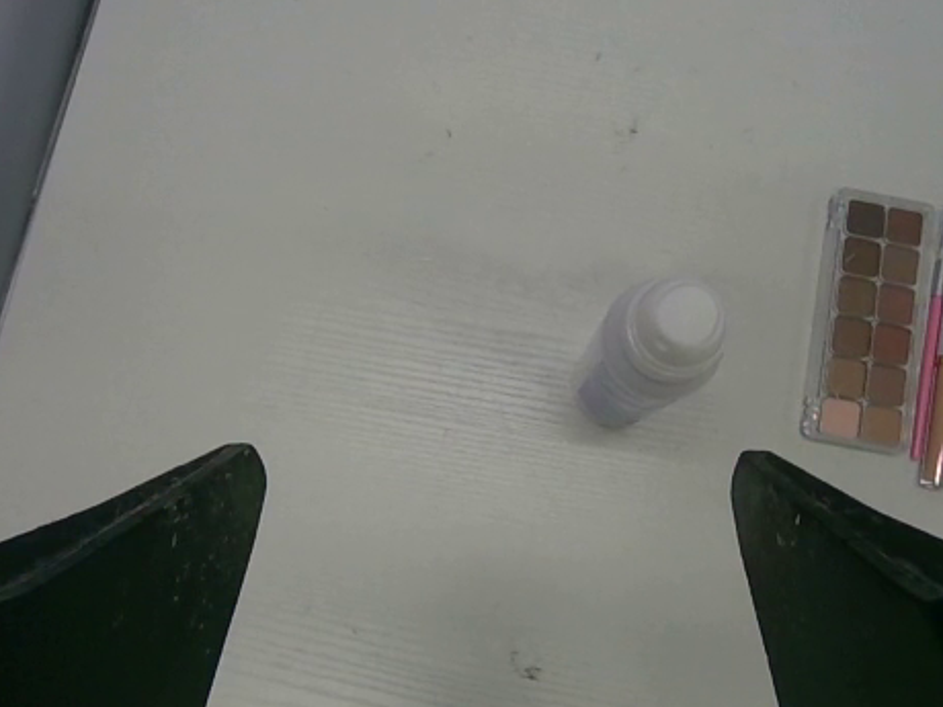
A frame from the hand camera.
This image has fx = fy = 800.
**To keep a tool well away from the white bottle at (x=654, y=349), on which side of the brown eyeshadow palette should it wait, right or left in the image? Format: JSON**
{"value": "right"}

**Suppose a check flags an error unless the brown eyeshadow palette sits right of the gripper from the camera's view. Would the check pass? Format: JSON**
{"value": "yes"}

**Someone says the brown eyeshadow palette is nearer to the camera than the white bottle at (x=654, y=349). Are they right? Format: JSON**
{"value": "no"}

